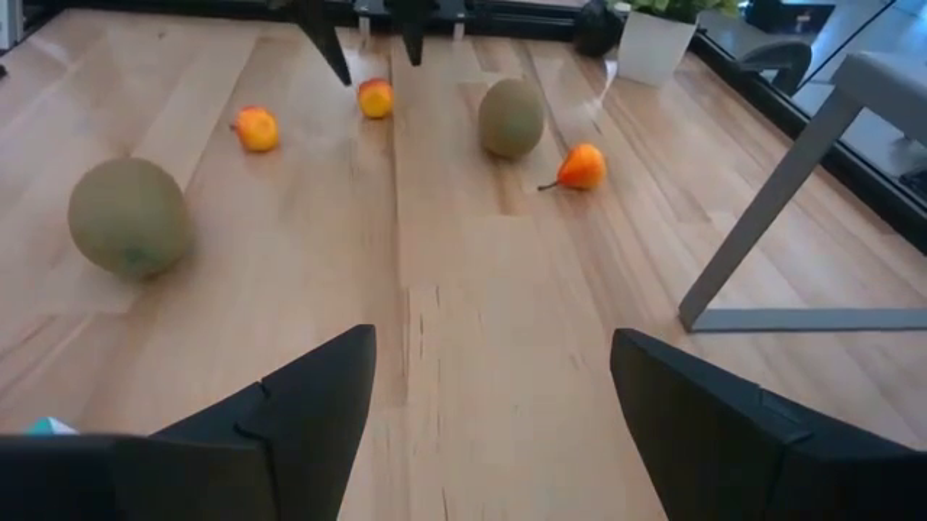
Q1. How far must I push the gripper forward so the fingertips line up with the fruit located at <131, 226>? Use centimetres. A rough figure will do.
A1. 12 cm

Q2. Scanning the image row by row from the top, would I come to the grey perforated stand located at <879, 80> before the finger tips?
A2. Yes

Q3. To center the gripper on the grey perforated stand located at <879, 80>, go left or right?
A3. Right

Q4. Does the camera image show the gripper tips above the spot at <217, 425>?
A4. Yes

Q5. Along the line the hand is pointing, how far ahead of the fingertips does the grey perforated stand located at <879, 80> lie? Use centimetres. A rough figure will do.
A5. 7 cm

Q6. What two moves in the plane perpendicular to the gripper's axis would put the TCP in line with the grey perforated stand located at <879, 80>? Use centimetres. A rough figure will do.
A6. Right: 13 cm, up: 6 cm

